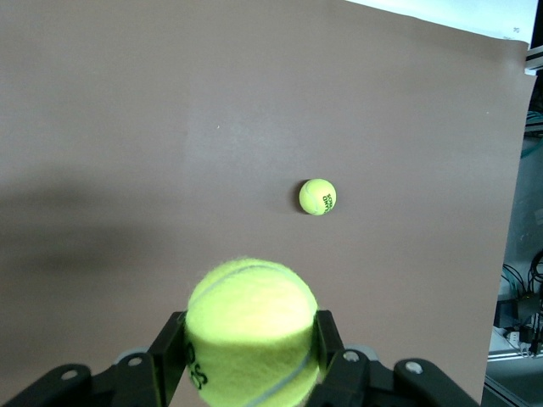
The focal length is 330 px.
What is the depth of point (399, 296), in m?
0.728
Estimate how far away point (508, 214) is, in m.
0.784
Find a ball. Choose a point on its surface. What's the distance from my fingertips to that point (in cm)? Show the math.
Where the fingertips would meet: at (251, 324), depth ≈ 16.4 cm
Ball: at (252, 329), depth ≈ 12.7 cm
Forward = object depth − fingertip depth = 12.7 − 16.4 = -3.7 cm
Right of the fingertips ≈ 0.3 cm
Down from the fingertips ≈ -1.1 cm
Distance = √(forward² + right² + down²) = √((-3.7)² + 0.3² + (-1.1)²) = 3.9 cm
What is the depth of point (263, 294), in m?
0.134
